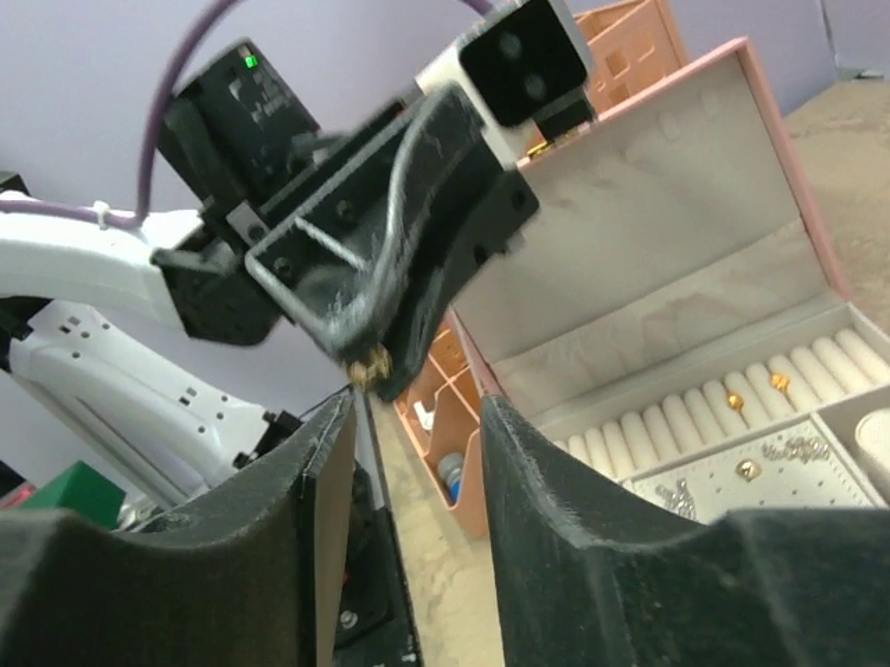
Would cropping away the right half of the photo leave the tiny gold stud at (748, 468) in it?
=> no
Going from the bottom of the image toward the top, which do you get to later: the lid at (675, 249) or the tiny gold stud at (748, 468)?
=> the lid
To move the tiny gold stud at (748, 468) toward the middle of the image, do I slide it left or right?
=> left
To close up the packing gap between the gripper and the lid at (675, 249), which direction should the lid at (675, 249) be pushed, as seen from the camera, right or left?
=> left
